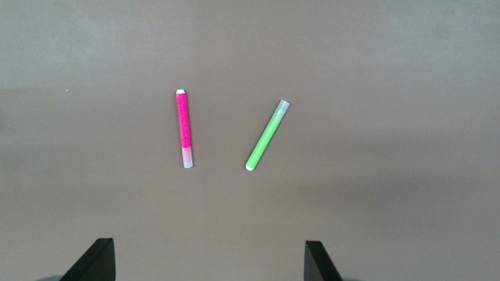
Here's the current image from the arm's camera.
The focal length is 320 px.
<question>Sliding the pink pen at pixel (x=181, y=94) away from the light green pen at pixel (x=276, y=119)? Push it right or left, as the camera sees it?</question>
<answer>left</answer>
<question>Which way, leftward or rightward in the camera's view, must the light green pen at pixel (x=276, y=119) be slid to knock into the pink pen at pixel (x=181, y=94)?</question>
<answer>leftward</answer>
